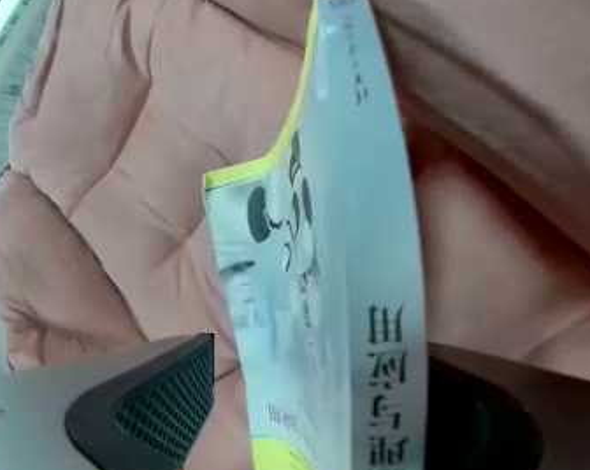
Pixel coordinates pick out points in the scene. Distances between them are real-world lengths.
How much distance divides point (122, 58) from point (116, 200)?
14.3 centimetres

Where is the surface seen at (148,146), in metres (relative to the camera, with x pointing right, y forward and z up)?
(-0.137, 0.220, 0.081)

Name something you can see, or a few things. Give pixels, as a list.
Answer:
- book (334, 276)

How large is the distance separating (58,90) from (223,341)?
31.3 centimetres

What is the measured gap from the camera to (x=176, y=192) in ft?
0.74

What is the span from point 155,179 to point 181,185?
2.8 centimetres

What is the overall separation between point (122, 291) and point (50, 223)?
0.515 ft

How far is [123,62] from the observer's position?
19.9 cm

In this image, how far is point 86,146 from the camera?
0.795 ft

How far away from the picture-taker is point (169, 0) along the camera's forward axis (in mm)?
161

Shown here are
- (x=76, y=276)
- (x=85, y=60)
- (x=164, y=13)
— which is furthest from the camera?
(x=76, y=276)

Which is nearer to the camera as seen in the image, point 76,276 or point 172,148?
point 172,148

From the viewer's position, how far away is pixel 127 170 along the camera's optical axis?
0.23 metres

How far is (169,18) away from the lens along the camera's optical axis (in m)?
0.17

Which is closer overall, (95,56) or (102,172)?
(95,56)

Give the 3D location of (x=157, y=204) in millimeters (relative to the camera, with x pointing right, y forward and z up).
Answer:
(-130, 233, 27)

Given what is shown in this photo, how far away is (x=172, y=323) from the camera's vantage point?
244mm

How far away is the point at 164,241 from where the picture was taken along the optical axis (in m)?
0.24
